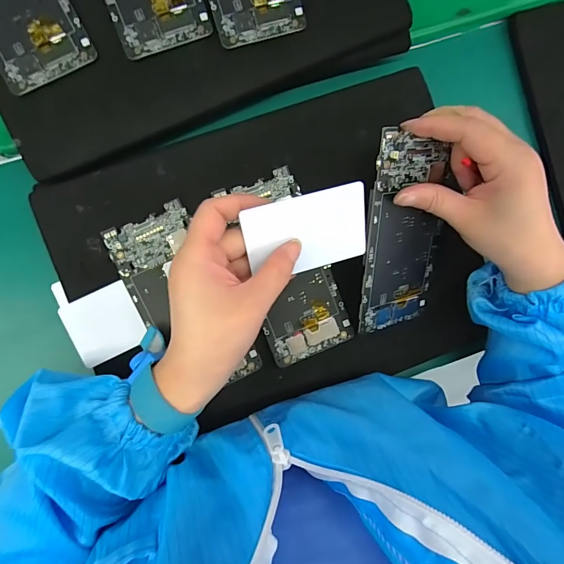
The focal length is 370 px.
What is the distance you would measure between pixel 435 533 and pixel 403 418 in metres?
0.091

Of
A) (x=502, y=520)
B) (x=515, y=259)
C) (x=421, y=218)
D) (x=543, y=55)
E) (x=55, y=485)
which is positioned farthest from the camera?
(x=543, y=55)

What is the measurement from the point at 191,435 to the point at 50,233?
0.198 m

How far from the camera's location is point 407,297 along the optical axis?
30.9 cm

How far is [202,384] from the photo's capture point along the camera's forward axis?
8.53 inches

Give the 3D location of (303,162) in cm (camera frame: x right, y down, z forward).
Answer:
(1.8, -10.3, 31.6)

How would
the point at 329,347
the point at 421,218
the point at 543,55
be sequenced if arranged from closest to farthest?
the point at 421,218, the point at 329,347, the point at 543,55

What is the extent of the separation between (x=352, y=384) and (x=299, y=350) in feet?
0.175

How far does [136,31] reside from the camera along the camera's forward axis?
0.291 m

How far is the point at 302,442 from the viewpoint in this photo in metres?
0.231

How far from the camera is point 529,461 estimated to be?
23.8 cm

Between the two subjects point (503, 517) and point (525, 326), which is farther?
point (525, 326)

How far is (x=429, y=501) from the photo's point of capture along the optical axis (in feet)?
0.651

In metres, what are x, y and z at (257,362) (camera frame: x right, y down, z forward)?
(-0.021, 0.068, 0.312)

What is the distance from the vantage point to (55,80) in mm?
289

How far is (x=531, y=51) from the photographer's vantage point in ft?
1.181

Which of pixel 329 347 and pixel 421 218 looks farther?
pixel 329 347

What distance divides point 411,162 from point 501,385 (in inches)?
7.85

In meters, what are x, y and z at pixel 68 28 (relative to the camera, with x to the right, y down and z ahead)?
(-0.166, -0.198, 0.285)

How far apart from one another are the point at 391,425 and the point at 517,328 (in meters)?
0.112

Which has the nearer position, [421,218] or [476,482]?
[476,482]

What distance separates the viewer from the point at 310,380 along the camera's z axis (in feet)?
1.059

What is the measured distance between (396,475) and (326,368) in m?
0.118
